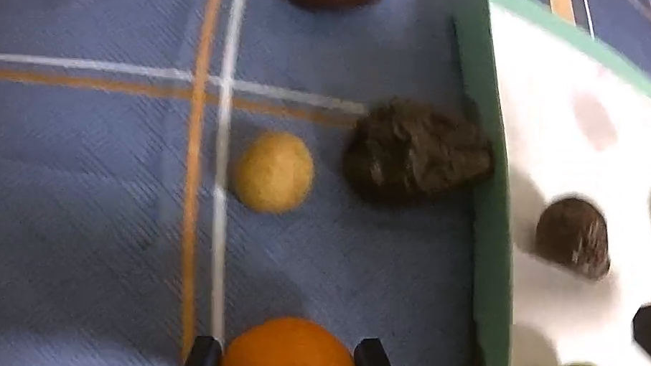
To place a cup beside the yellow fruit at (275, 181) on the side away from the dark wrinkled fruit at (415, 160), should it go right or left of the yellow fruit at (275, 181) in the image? left
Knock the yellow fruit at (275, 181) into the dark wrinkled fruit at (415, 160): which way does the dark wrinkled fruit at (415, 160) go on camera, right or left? right
